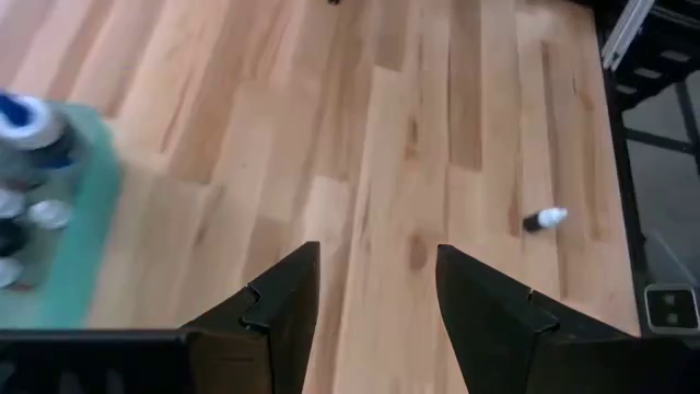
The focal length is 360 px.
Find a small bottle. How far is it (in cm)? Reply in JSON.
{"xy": [545, 219], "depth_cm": 34.2}
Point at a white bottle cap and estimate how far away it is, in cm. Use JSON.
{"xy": [49, 212], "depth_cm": 23.7}
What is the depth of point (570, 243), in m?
0.377
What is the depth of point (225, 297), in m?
0.284
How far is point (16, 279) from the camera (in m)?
0.255
